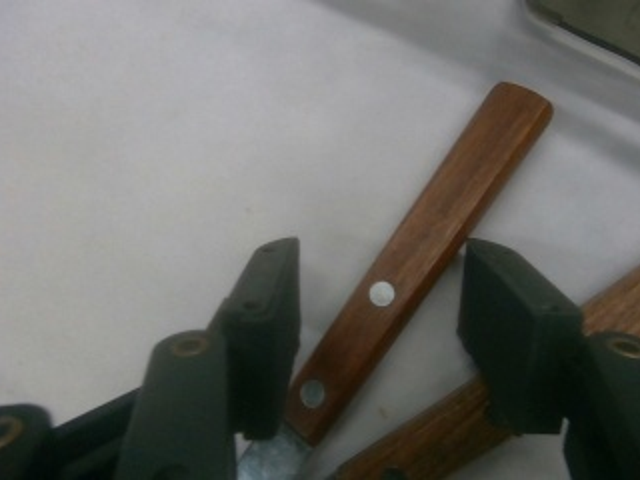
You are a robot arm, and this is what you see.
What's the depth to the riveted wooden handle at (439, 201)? Estimated at 10.2cm.
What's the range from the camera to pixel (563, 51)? 11.4cm.
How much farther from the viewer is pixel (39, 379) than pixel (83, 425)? 6.1cm more distance.
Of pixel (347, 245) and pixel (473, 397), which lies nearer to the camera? Pixel (473, 397) is closer.
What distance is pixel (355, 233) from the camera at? Depth: 11.6cm.
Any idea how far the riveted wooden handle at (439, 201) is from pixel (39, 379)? I'd say 11.7cm.
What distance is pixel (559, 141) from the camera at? About 11.1cm from the camera.
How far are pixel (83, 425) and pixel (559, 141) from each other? About 11.9cm.
